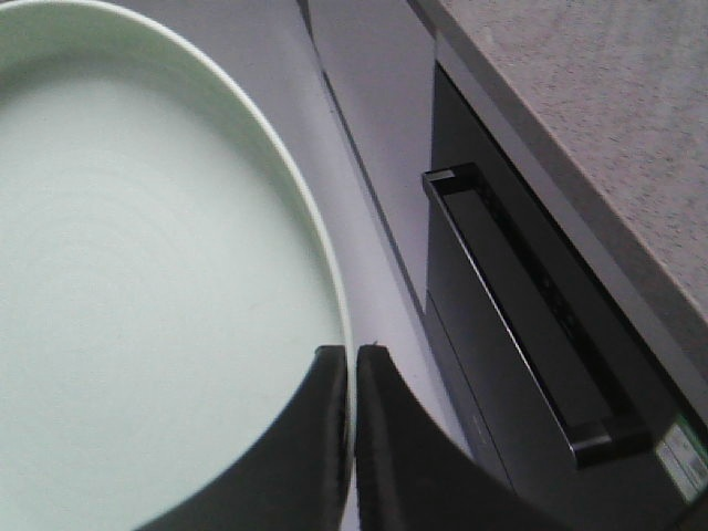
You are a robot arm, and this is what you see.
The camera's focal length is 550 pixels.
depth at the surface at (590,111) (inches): 19.3
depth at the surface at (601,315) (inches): 18.6
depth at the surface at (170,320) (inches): 6.7
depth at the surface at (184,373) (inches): 6.7
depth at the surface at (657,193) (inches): 16.3
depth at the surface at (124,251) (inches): 6.8
